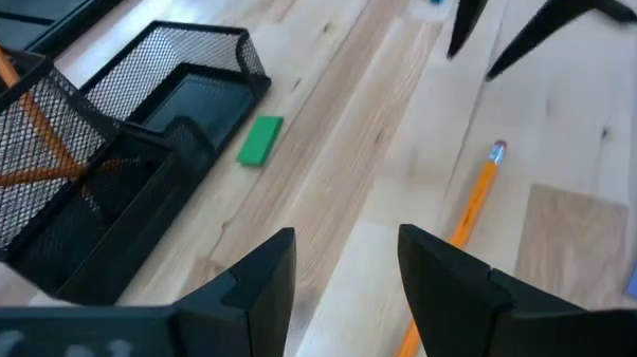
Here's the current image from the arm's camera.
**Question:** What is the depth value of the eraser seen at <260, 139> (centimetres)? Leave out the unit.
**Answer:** 25.3

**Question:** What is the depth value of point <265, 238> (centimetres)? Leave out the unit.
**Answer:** 21.2

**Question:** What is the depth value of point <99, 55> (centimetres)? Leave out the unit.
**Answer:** 37.6

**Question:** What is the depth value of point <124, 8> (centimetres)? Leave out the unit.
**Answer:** 42.9

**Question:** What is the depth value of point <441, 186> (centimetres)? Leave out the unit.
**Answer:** 21.0

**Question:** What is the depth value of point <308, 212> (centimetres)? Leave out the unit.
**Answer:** 21.7

